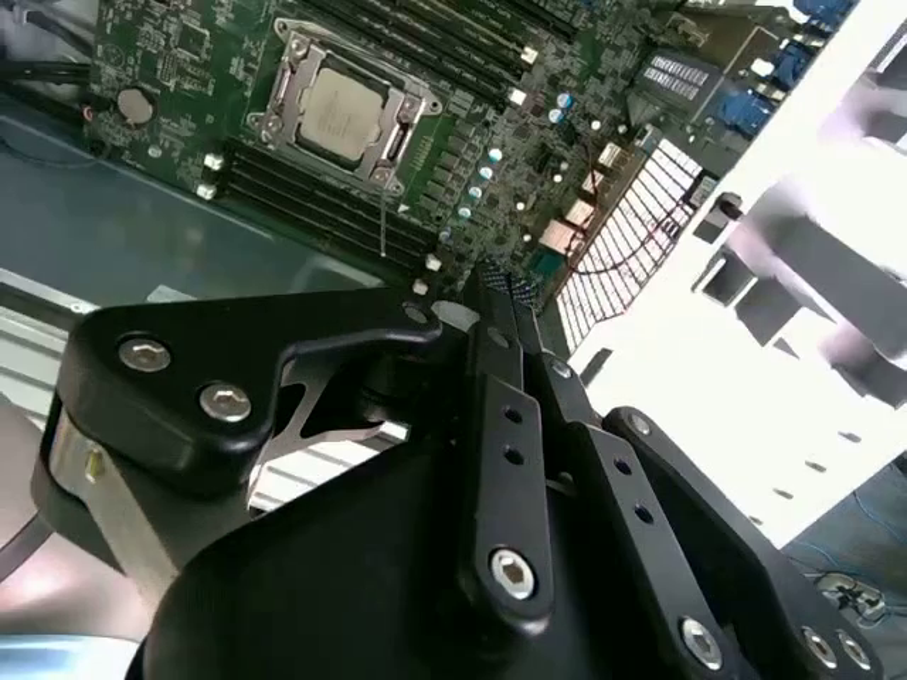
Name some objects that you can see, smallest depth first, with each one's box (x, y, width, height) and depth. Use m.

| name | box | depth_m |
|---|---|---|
| black RAM slot | [400, 0, 130, 78] | 0.298 |
| black RAM slot | [309, 0, 197, 103] | 0.302 |
| black RAM slot | [351, 0, 171, 86] | 0.303 |
| green motherboard | [86, 0, 566, 292] | 0.331 |
| black RAM slot | [228, 142, 208, 110] | 0.340 |
| black RAM slot | [231, 166, 194, 92] | 0.352 |
| black RAM slot | [227, 176, 197, 95] | 0.357 |
| black RAM slot | [231, 187, 187, 91] | 0.365 |
| white perforated metal panel | [571, 0, 336, 545] | 0.467 |

